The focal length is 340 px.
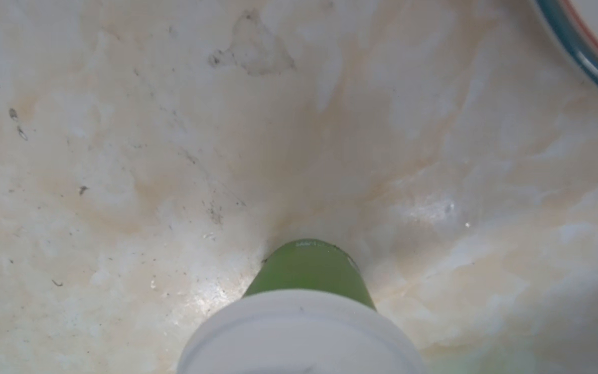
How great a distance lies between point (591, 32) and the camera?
0.10 metres

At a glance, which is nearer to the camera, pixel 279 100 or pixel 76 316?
pixel 279 100

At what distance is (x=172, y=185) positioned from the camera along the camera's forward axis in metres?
0.14

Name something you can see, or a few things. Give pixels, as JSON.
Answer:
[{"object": "lone yogurt cup", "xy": [305, 274]}]

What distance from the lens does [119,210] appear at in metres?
0.14

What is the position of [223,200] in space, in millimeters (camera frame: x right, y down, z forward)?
(-31, 6, 140)

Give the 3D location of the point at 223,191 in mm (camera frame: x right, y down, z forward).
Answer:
(-31, 3, 139)

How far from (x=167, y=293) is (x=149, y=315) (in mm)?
17

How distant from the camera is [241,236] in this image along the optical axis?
5.65 inches

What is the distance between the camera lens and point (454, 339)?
15.0 cm

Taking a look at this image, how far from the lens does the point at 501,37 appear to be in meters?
0.12

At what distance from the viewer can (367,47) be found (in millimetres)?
121

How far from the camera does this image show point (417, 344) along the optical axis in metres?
0.15

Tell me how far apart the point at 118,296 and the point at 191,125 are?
8.8 centimetres

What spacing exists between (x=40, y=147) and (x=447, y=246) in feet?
0.56

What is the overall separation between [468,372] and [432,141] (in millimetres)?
106

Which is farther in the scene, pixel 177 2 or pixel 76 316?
pixel 76 316
